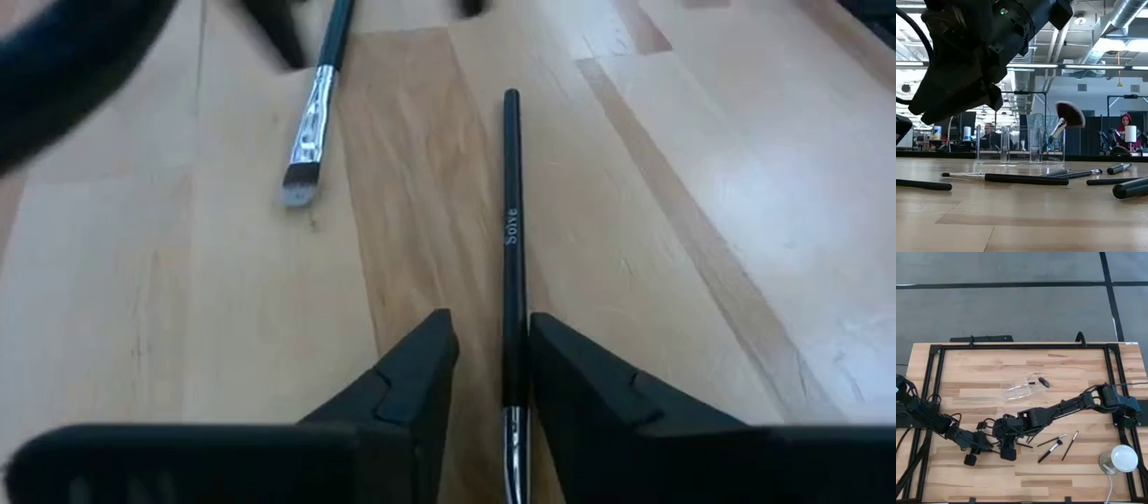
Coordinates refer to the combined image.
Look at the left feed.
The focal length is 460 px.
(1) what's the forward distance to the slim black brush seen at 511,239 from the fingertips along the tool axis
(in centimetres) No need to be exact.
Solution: 1
